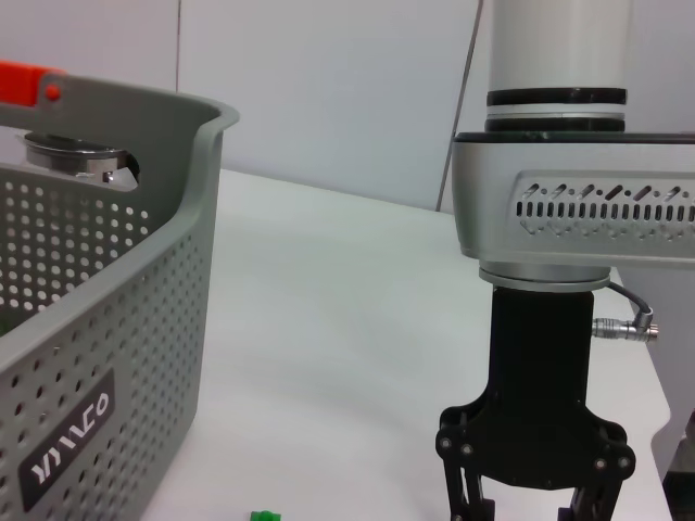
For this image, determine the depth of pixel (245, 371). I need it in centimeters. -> 46.9
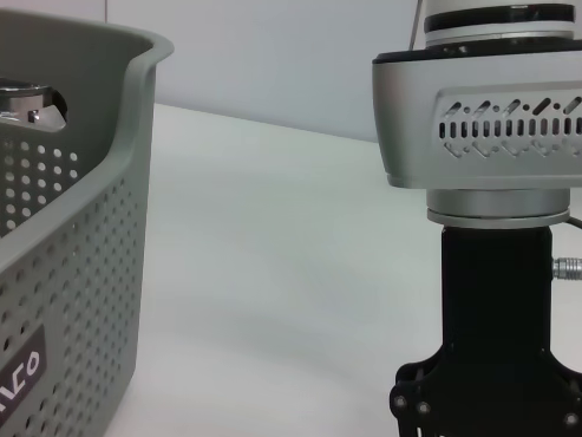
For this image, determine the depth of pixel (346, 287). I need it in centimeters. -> 54.0
